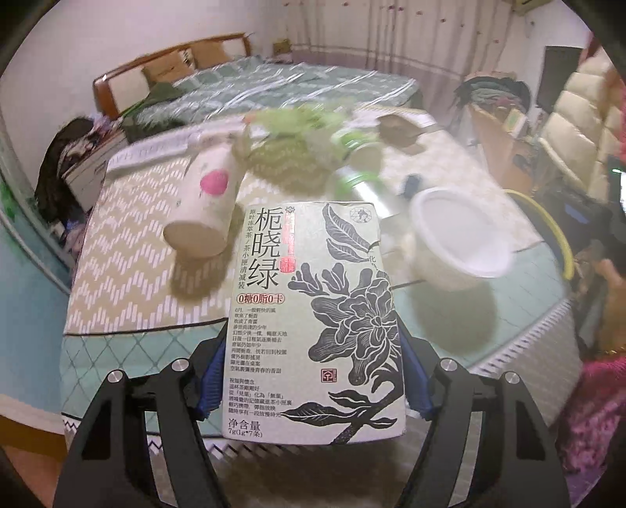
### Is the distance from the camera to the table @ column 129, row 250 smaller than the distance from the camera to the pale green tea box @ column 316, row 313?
no

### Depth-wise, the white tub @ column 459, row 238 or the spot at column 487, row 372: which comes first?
the spot at column 487, row 372

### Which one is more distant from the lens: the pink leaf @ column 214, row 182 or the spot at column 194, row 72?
the spot at column 194, row 72

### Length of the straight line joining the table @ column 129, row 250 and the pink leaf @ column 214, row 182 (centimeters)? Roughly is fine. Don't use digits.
fourteen centimetres

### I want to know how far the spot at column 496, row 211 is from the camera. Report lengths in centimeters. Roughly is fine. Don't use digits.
twenty-six centimetres

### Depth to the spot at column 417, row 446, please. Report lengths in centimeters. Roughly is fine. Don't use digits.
eleven centimetres

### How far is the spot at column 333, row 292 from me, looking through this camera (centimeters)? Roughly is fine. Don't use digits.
ten centimetres

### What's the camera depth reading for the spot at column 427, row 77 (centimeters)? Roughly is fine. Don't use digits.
one hundred ninety-six centimetres

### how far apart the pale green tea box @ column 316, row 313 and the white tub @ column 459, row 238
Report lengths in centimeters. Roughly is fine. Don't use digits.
seventeen centimetres

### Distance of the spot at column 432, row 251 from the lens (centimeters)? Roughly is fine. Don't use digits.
fifteen centimetres

